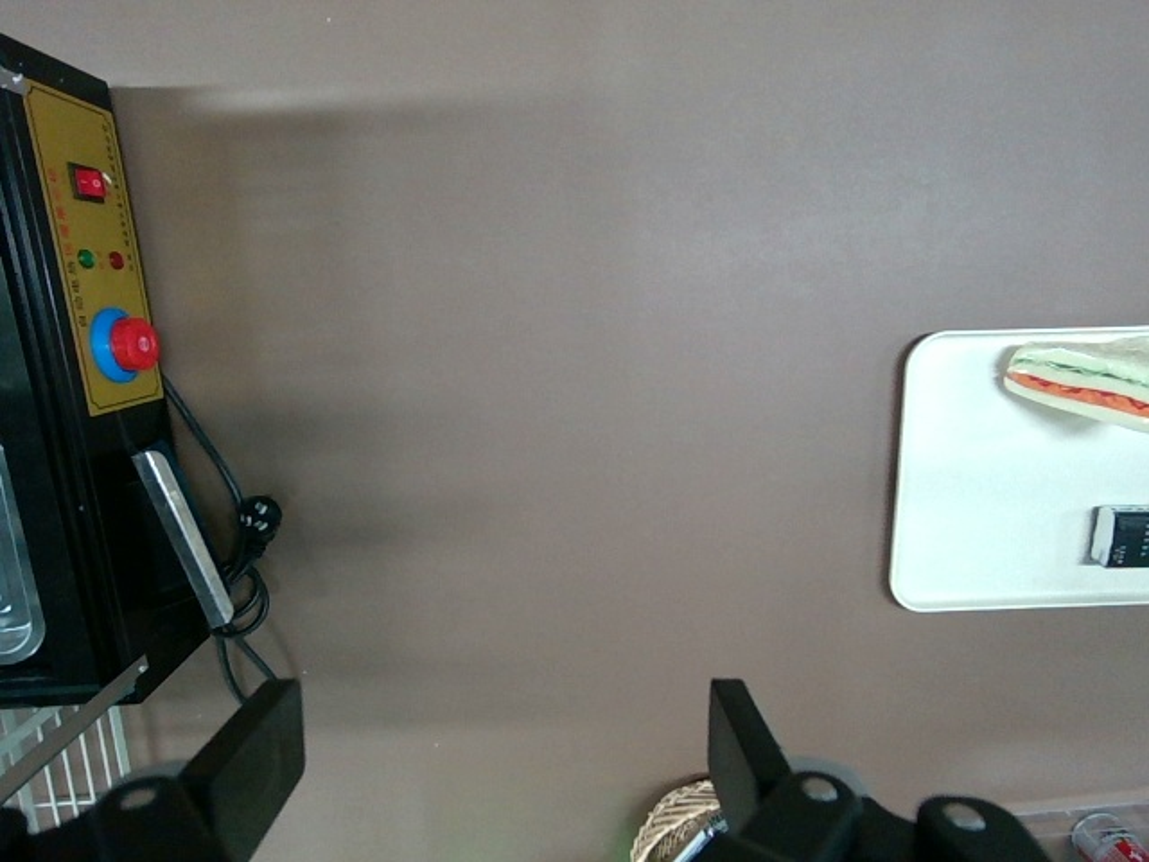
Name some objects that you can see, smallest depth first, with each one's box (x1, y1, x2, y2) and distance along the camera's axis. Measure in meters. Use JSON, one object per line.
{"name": "sandwich", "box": [1004, 336, 1149, 431], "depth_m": 0.518}
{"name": "white tray", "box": [890, 327, 1149, 612], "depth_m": 0.618}
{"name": "white wire rack", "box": [0, 708, 131, 831], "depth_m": 0.658}

